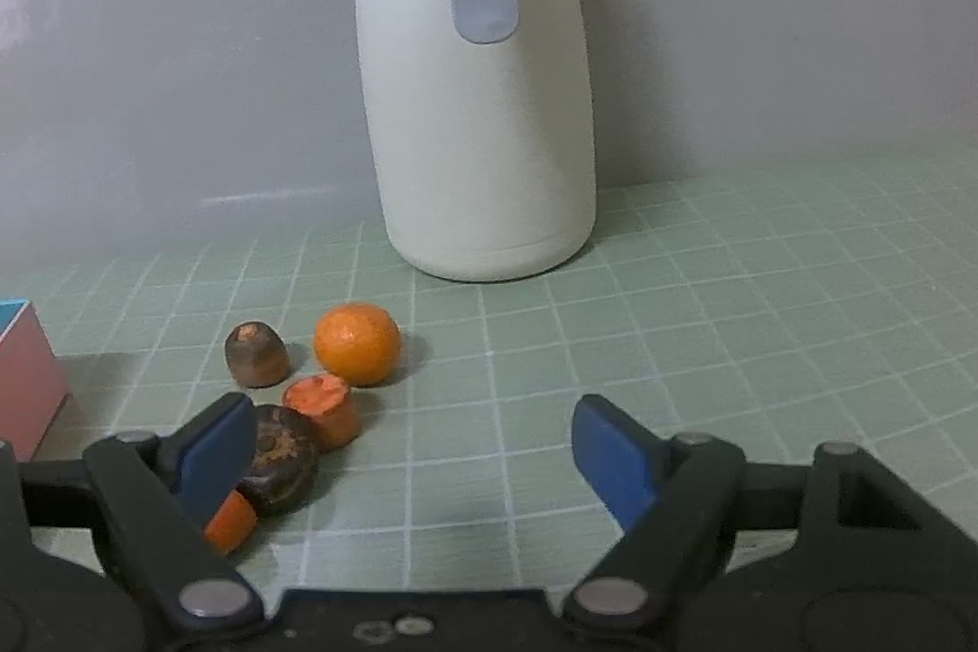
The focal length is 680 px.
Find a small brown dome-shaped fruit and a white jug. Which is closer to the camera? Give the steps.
Small brown dome-shaped fruit: at (258, 359), depth ≈ 31.4 cm
White jug: at (469, 17), depth ≈ 26.9 cm
Depths: 26.9 < 31.4
Closer: white jug
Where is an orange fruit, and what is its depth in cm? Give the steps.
Position in the image: (358, 339)
Endpoints: (319, 319), (395, 362)
Size in pixels = √((395 - 319)² + (362 - 319)²) = 87 px
True size ≈ 4.0 cm
Depth = focal length · true size / size in pixels = 680 · 4.0 / 87 = 31.3 cm
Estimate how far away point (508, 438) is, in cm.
26.7
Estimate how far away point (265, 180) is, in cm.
50.0
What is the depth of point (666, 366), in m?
0.29
